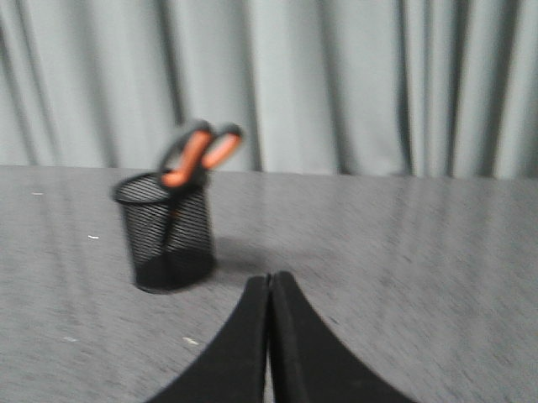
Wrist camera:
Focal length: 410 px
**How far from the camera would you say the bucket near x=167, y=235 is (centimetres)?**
Approx. 36.4 centimeters.

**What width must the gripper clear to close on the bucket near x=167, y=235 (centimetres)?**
Approx. 7.3 centimeters.

